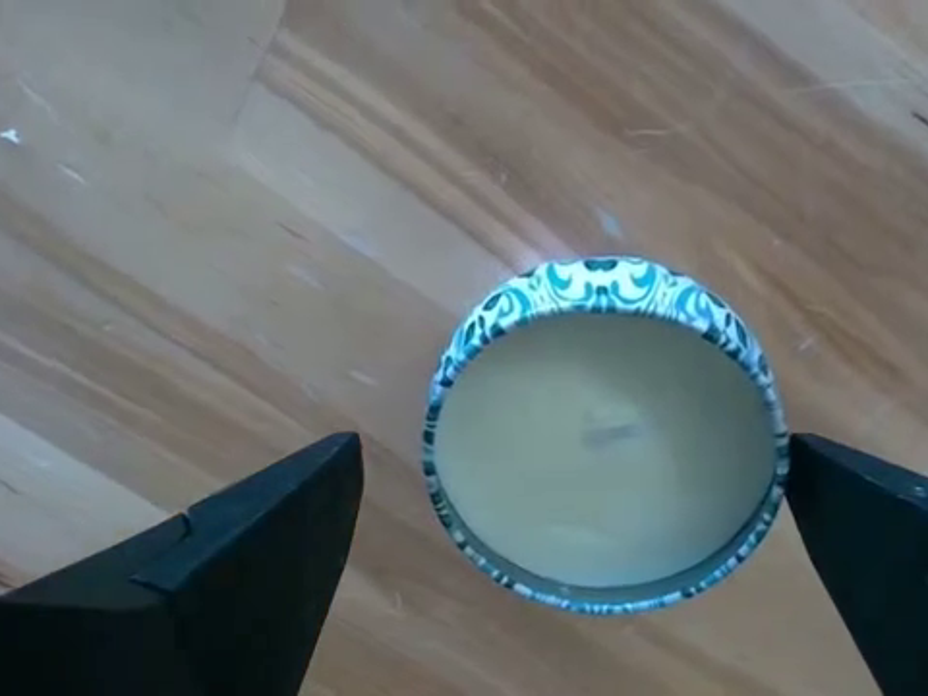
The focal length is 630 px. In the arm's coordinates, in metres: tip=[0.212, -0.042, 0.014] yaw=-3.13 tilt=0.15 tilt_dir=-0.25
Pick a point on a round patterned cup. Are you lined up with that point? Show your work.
Round patterned cup: at (623, 287)
Going straight down, the gripper lands at: (588, 456)
Gap right in the image: about 0.004 m
Gap up in the image: about 0.031 m
Image right, in the arm's axes = (cos(yaw), sin(yaw)) = (cos(-3.13), sin(-3.13)) = (-1.000, -0.012)
Image up, in the arm's axes = (-sin(yaw), cos(yaw)) = (0.012, -1.000)
Move = gap right * image right + gap up * image up = 0.004 * (-1.000, -0.012) + 0.031 * (0.012, -1.000) = (-0.004, -0.031) m
Target = tip + move = (0.212, -0.042) + (-0.004, -0.031) = (0.208, -0.073) m
Distance to move = sqrt((-0.004)^2 + (-0.031)^2) = 0.031 m
Lined up (within 0.02 m)? 0.031 >= 0.02, so no
